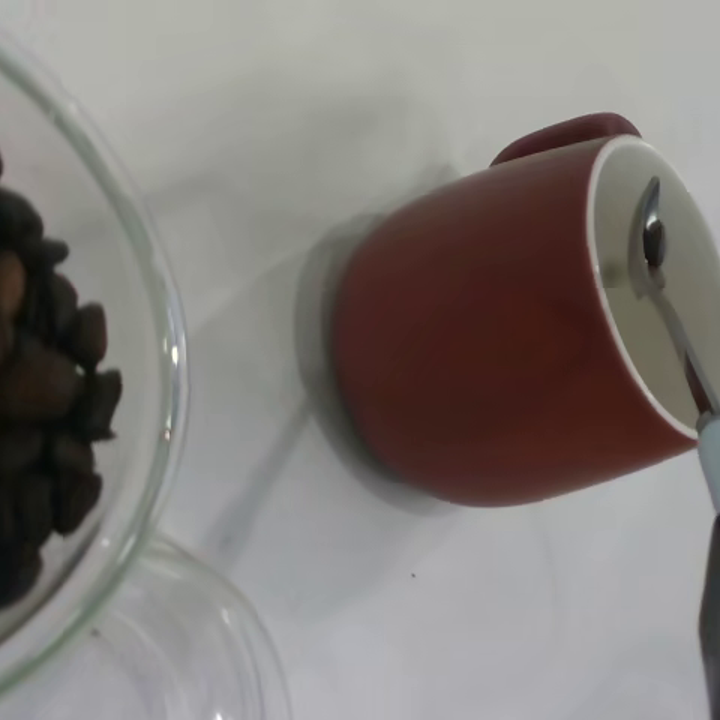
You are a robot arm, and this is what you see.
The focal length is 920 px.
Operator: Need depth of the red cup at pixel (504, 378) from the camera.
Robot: 209mm
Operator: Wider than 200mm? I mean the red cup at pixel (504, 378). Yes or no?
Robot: no
